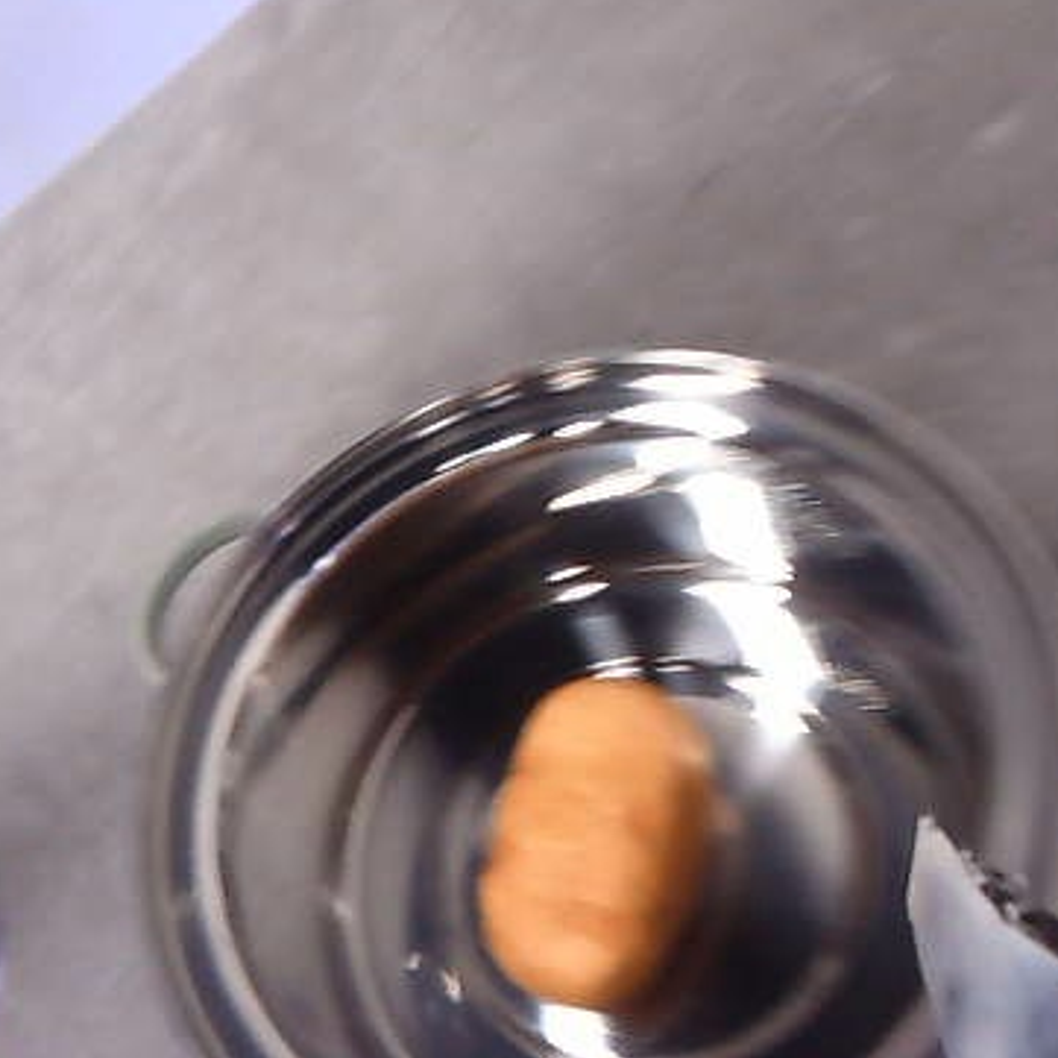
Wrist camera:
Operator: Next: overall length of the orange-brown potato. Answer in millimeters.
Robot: 90 millimetres.
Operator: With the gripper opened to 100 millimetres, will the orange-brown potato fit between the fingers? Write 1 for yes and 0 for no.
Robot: 1
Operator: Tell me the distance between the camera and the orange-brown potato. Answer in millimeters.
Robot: 344 millimetres.
